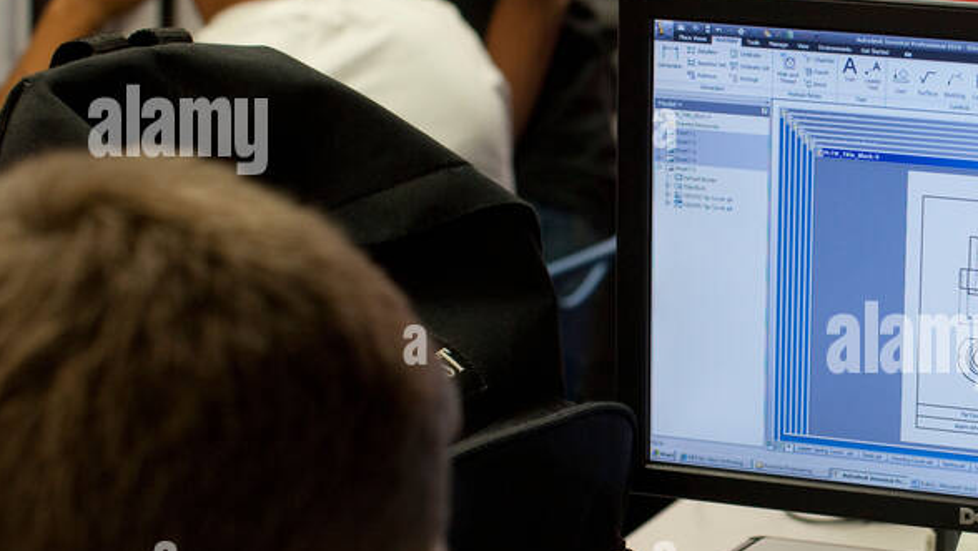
Would you say pixel (371, 498) or the backpack is farther from the camera?

the backpack

What is the distance between the camera and pixel (882, 367)?

198cm

Could you check if pixel (82, 243) is closer to the camera than 60cm? Yes or no?

no

At what distance from the camera does pixel (243, 114) appear?

194cm

